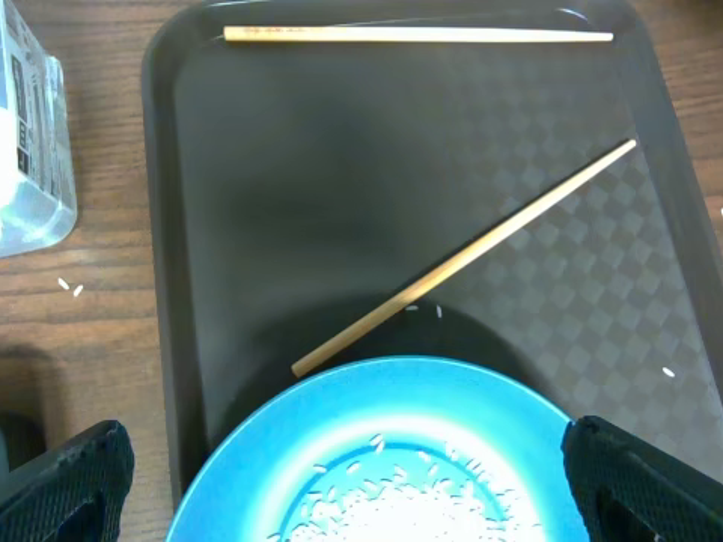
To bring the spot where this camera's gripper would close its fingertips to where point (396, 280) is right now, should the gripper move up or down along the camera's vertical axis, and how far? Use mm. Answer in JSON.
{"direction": "up", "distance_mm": 29}

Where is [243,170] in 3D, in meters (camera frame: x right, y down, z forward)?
(-0.066, -0.056, 0.271)

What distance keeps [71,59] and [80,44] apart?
11 millimetres

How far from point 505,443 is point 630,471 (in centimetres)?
16.9

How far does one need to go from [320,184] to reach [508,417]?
155 mm

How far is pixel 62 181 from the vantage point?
0.242 meters

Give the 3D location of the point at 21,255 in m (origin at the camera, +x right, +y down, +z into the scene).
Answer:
(-0.178, -0.008, 0.249)

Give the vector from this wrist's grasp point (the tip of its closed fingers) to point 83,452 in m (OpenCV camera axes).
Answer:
(-0.042, -0.004, -0.017)

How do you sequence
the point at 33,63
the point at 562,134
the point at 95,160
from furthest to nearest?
the point at 562,134 → the point at 95,160 → the point at 33,63

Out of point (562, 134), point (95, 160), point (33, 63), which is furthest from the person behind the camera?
point (562, 134)

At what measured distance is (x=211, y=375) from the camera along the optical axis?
24.5cm

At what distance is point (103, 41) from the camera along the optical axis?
0.281 m

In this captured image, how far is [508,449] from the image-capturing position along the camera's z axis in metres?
0.235

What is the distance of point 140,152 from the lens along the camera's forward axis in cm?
26.8

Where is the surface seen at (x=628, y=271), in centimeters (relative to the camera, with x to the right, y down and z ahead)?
(15.1, 0.0, 27.9)

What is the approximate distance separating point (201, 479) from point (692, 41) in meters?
0.388

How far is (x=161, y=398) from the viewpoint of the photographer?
241mm

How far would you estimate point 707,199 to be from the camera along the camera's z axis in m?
0.299

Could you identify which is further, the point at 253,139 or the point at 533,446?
the point at 253,139

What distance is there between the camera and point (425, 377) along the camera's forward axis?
0.731ft

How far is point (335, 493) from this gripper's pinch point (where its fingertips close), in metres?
0.157

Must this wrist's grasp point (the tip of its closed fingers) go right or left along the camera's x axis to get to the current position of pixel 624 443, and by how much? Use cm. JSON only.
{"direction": "right", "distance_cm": 4.6}

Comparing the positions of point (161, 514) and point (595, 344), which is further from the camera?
point (595, 344)

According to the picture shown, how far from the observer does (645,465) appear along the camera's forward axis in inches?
2.88

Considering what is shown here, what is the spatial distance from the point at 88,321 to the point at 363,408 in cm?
14.7

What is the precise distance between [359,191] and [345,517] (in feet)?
0.549

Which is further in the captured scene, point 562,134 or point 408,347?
point 562,134
